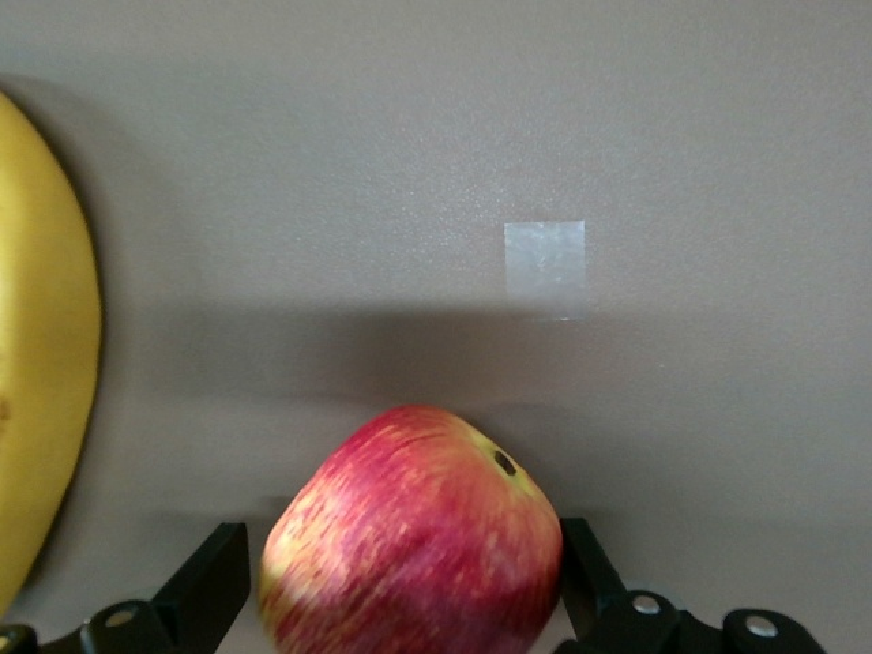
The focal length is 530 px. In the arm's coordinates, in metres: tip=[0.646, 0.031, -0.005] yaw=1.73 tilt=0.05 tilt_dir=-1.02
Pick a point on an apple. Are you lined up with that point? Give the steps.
Apple: at (416, 538)
Where the gripper would land: (407, 532)
Error right in the image ≈ 0.008 m
Error up in the image ≈ 0.024 m
Image right, in the arm's axes = (cos(yaw), sin(yaw)) = (cos(1.73), sin(1.73)) = (-0.159, 0.987)
Image up, in the arm's axes = (-sin(yaw), cos(yaw)) = (-0.987, -0.159)
Move = error right · image right + error up · image up = 0.008 · (-0.159, 0.987) + 0.024 · (-0.987, -0.159) = (-0.025, 0.004) m
Goal = tip + move = (0.646, 0.031) + (-0.025, 0.004) = (0.621, 0.035) m
Distance to move = √((-0.025)² + 0.004²) = 0.025 m
Lined up (within 0.02 m)? 0.025 ≥ 0.02, so no
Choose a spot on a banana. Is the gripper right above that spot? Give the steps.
Banana: at (42, 369)
Where the gripper would land: (407, 532)
Error right in the image ≈ -0.095 m
Error up in the image ≈ 0.057 m
Image right, in the arm's axes = (cos(yaw), sin(yaw)) = (cos(1.73), sin(1.73)) = (-0.159, 0.987)
Image up, in the arm's axes = (-sin(yaw), cos(yaw)) = (-0.987, -0.159)
Move = error right · image right + error up · image up = -0.095 · (-0.159, 0.987) + 0.057 · (-0.987, -0.159) = (-0.041, -0.103) m
Goal = tip + move = (0.646, 0.031) + (-0.041, -0.103) = (0.605, -0.072) m
Distance to move = √((-0.041)² + (-0.103)²) = 0.111 m
Lined up (within 0.02 m)? 0.111 ≥ 0.02, so no
